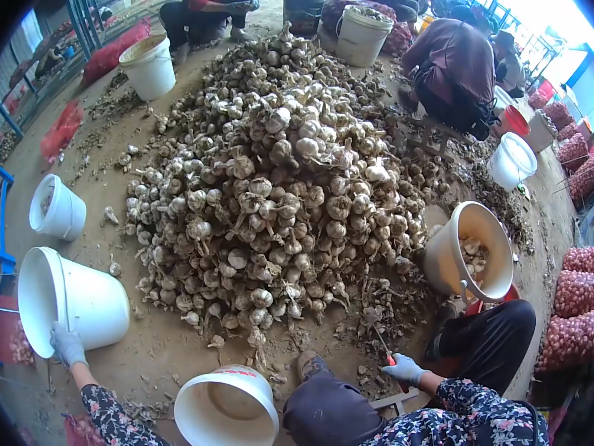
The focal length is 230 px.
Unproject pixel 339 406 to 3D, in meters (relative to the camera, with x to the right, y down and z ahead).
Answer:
(0.057, 0.256, 0.240)

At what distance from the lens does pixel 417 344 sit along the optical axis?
25.19 inches

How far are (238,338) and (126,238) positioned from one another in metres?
0.577

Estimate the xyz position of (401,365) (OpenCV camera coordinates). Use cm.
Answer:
(25.6, 35.1, 44.1)

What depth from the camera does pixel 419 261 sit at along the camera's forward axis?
73.9 cm

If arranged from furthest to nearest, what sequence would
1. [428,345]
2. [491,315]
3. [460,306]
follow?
[460,306], [428,345], [491,315]

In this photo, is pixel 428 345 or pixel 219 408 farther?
pixel 428 345

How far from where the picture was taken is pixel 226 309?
659 mm

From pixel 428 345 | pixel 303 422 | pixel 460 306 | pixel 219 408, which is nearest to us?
pixel 303 422

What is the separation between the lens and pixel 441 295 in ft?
2.333

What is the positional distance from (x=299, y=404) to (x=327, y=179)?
0.487m

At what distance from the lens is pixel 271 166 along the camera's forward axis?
53.7 cm

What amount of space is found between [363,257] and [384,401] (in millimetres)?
515

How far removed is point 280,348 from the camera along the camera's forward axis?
62.6 centimetres

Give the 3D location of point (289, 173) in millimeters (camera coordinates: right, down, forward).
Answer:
(-18, -116, 534)

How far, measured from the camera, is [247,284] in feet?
1.990

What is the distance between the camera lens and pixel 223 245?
1.968 ft

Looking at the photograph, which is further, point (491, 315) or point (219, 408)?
point (219, 408)

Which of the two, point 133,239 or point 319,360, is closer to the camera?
point 319,360

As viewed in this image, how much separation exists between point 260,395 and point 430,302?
2.146 feet

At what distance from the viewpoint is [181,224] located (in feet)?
1.926

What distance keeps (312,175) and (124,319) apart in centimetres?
78.2

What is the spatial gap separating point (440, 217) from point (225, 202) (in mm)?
847
